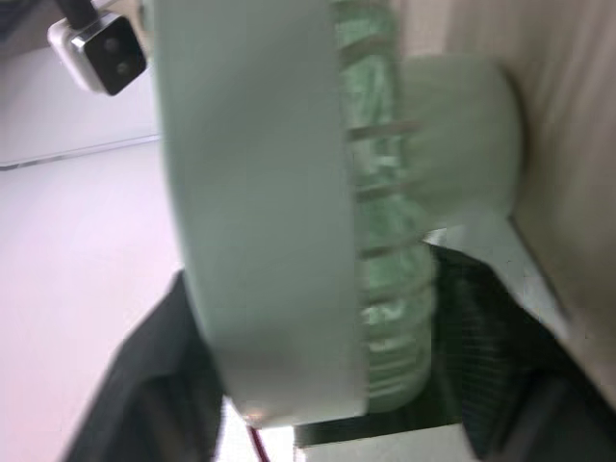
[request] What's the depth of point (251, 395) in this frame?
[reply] 0.070 m
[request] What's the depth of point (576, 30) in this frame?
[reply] 0.076 m
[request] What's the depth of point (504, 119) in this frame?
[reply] 0.100 m
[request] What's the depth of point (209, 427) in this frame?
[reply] 0.066 m
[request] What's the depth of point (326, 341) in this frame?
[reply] 0.063 m
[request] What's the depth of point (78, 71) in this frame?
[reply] 0.241 m
